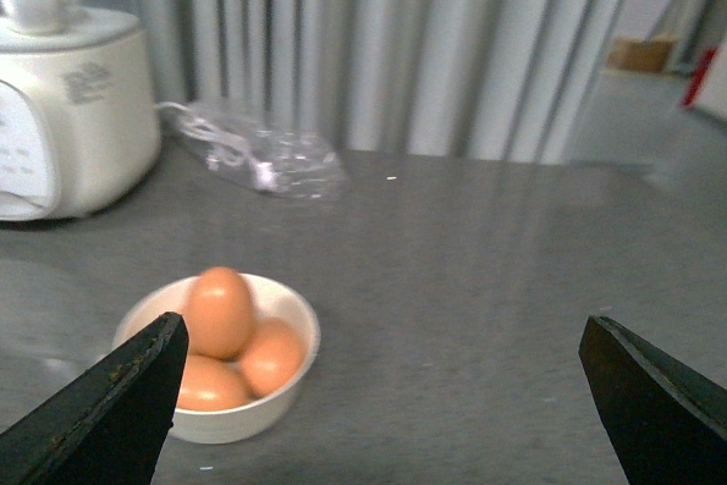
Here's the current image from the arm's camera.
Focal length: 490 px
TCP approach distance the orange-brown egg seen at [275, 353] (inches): 6
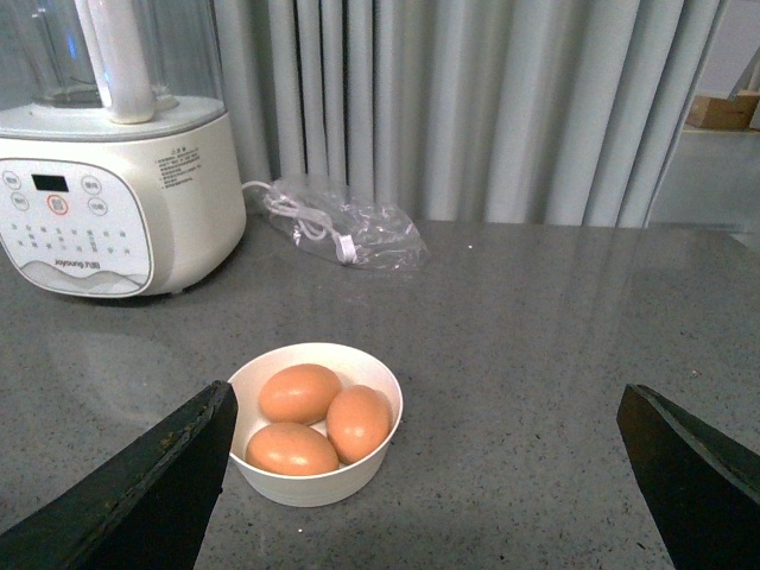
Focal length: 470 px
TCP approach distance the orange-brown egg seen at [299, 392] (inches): 7
